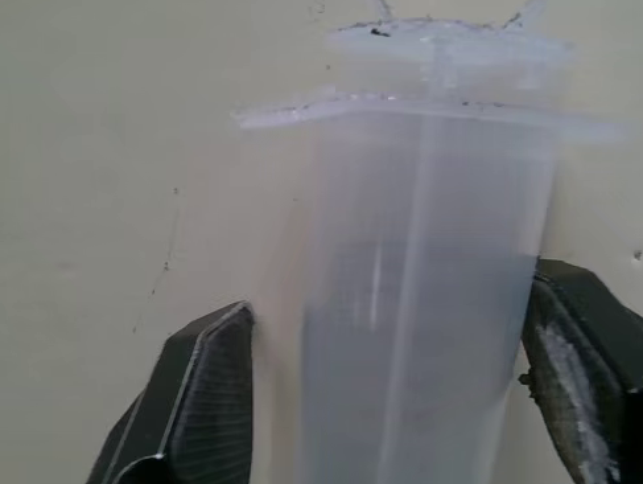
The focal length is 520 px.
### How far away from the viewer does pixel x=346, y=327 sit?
Approx. 81 mm

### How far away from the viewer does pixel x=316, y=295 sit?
Approx. 85 mm

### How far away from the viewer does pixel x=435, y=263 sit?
Approx. 76 mm

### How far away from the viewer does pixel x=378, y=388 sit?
Approx. 80 mm

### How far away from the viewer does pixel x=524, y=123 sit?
Approx. 77 mm

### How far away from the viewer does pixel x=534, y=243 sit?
Approx. 81 mm

